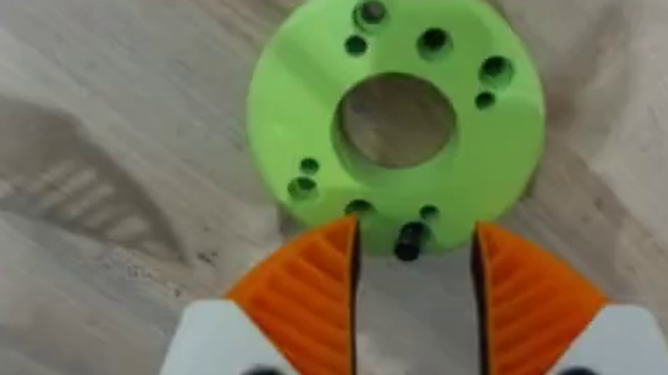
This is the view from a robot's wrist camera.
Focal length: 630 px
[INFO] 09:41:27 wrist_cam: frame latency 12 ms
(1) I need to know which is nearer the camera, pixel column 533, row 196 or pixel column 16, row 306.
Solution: pixel column 533, row 196
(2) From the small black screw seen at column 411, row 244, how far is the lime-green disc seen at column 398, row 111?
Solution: 4.3 cm
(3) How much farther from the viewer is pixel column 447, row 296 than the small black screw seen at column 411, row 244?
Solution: 3.6 cm
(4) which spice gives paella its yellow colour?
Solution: Saffron
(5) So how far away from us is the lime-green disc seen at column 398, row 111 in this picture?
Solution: 20.3 cm
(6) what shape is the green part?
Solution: It's a round ring with a big hole in the middle and smaller holes around it.
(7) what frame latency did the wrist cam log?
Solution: 12 ms
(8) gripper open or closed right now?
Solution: Open, fingers apart
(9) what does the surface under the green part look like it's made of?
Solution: It looks like wood or a wood-grain surface.
